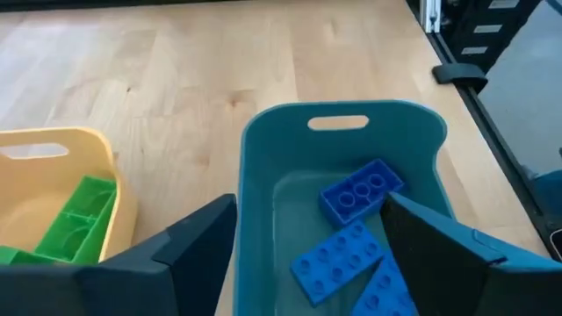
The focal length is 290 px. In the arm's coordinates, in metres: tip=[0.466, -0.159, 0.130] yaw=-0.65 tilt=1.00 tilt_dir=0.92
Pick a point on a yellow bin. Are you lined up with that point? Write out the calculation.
Yellow bin: at (39, 180)
Spot straight below the gripper: (298, 281)
Error right in the picture ≈ -0.214 m
Error up in the picture ≈ 0.076 m
Picture right, in the arm's axes = (cos(yaw), sin(yaw)) = (cos(-0.65), sin(-0.65)) = (0.796, -0.605)
Picture up, in the arm's axes = (-sin(yaw), cos(yaw)) = (0.605, 0.796)
Move = error right * picture right + error up * picture up = -0.214 * (0.796, -0.605) + 0.076 * (0.605, 0.796) = (-0.124, 0.190) m
New position = tip + move = (0.466, -0.159) + (-0.124, 0.190) = (0.342, 0.031) m
Distance to move = sqrt((-0.124)^2 + 0.190^2) = 0.227 m
Lined up (within 0.02 m)? 0.227 >= 0.02, so no
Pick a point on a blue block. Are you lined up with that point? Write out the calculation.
Blue block: at (332, 263)
Spot straight below the gripper: (298, 281)
Error right in the picture ≈ 0.024 m
Error up in the picture ≈ 0.012 m
Picture right, in the arm's axes = (cos(yaw), sin(yaw)) = (cos(-0.65), sin(-0.65)) = (0.796, -0.605)
Picture up, in the arm's axes = (-sin(yaw), cos(yaw)) = (0.605, 0.796)
Move = error right * picture right + error up * picture up = 0.024 * (0.796, -0.605) + 0.012 * (0.605, 0.796) = (0.026, -0.005) m
New position = tip + move = (0.466, -0.159) + (0.026, -0.005) = (0.492, -0.164) m
Distance to move = sqrt(0.026^2 + (-0.005)^2) = 0.026 m
Lined up (within 0.02 m)? 0.026 >= 0.02, so no
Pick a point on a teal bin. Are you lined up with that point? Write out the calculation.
Teal bin: at (299, 158)
Spot straight below the gripper: (298, 281)
Error right in the picture ≈ 0.003 m
Error up in the picture ≈ 0.099 m
Picture right, in the arm's axes = (cos(yaw), sin(yaw)) = (cos(-0.65), sin(-0.65)) = (0.796, -0.605)
Picture up, in the arm's axes = (-sin(yaw), cos(yaw)) = (0.605, 0.796)
Move = error right * picture right + error up * picture up = 0.003 * (0.796, -0.605) + 0.099 * (0.605, 0.796) = (0.062, 0.077) m
New position = tip + move = (0.466, -0.159) + (0.062, 0.077) = (0.528, -0.082) m
Distance to move = sqrt(0.062^2 + 0.077^2) = 0.099 m
Lined up (within 0.02 m)? 0.099 >= 0.02, so no
